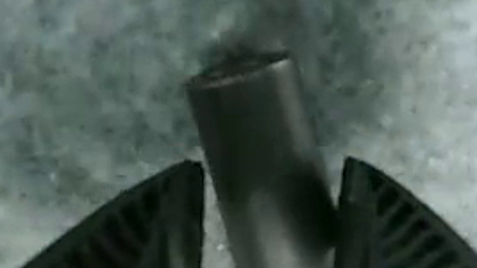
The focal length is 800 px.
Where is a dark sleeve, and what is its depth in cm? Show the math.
Position in the image: (256, 161)
Endpoints: (215, 185), (320, 156)
Size in the image = √((320 - 215)² + (185 - 156)²) = 109 px
Real size ≈ 1.5 cm
Depth = focal length · real size / size in the image = 800 · 1.5 / 109 = 11.0 cm
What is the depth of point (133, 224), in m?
0.108
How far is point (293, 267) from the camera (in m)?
0.115
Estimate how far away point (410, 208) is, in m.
0.111
